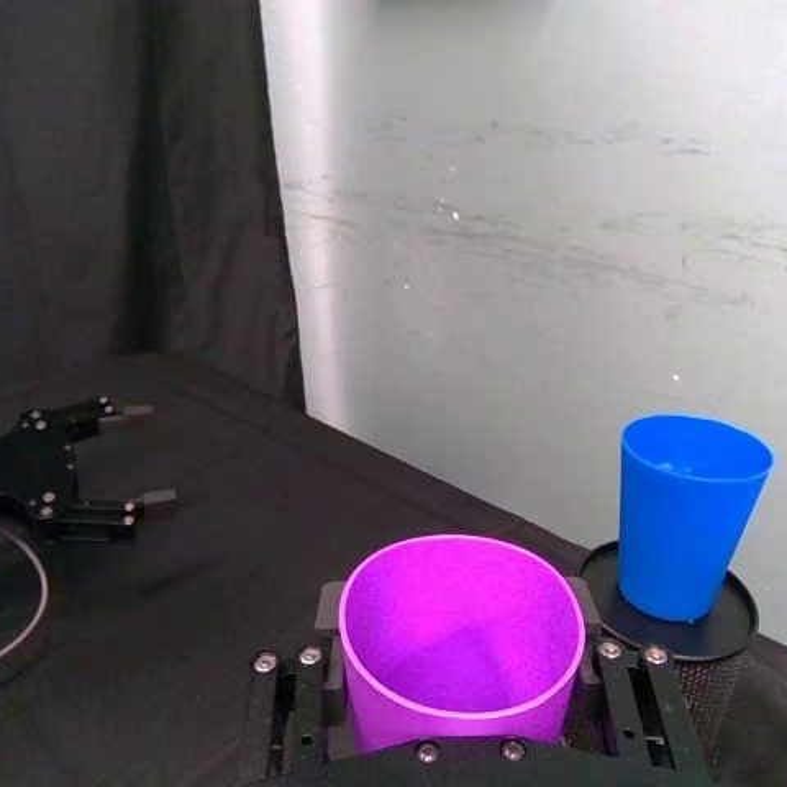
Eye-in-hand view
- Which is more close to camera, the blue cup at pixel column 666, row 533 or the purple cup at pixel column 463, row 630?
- the purple cup
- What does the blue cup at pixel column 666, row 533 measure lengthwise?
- 9.6 centimetres
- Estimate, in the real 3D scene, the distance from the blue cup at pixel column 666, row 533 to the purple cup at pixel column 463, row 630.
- 14.9 centimetres
